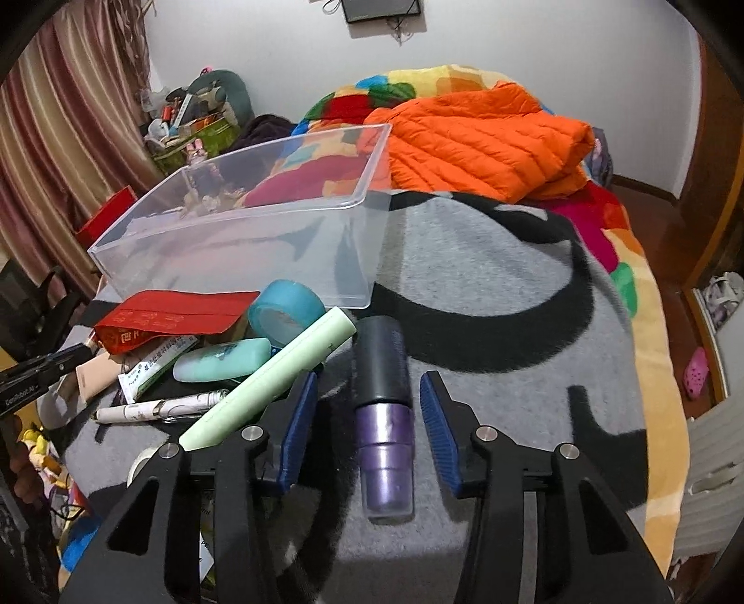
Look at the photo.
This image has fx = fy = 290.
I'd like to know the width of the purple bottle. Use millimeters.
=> 24 mm
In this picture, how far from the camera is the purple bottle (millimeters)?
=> 114 mm
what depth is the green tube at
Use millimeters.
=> 129 mm
